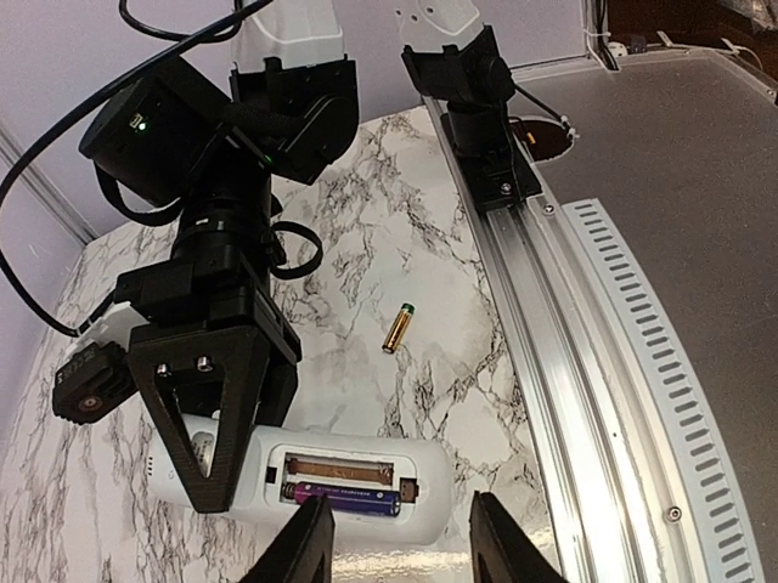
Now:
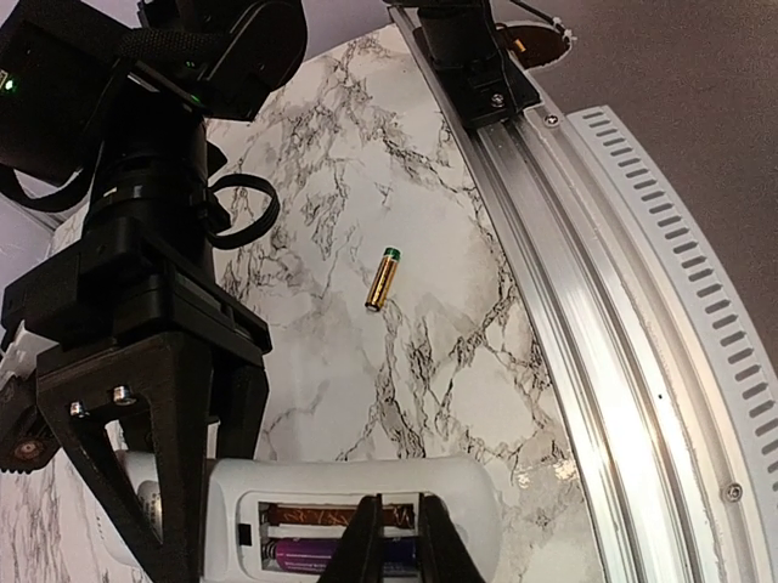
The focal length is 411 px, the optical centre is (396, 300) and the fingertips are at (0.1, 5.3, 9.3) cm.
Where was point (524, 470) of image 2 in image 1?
[500, 485]
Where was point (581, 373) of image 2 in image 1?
[551, 411]
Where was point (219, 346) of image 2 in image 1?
[275, 345]
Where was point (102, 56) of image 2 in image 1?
[208, 116]
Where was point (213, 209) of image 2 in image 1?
[276, 248]
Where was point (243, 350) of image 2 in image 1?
[287, 353]
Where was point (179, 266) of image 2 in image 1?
[257, 285]
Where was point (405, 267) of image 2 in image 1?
[417, 320]
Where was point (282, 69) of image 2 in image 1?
[338, 150]
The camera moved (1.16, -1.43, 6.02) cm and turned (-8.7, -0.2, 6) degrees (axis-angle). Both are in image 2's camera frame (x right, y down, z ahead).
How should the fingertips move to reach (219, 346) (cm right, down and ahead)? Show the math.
Match in image 1: (275, 345)
Lens distortion: too large to triangulate
Depth by eye: about 12.1 cm
Right of the camera: about -5.6 cm
Down from the camera: about 1.5 cm
From the fingertips = (right, down, depth) - fingertips = (-5.6, 1.5, 12.1) - (0.1, 5.3, 9.3) = (-5.7, -3.8, 2.8) cm
If I closed now, would that point be between the fingertips? no
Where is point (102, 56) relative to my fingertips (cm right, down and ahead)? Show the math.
Match in image 1: (208, 116)
Lens distortion: too large to triangulate
Depth by eye: about 10.8 cm
Right of the camera: about -11.0 cm
Down from the camera: about -9.2 cm
From the fingertips = (right, down, depth) - fingertips = (-11.0, -9.2, 10.8) - (0.1, 5.3, 9.3) = (-11.1, -14.5, 1.5) cm
If I closed now, would that point be between the fingertips? no
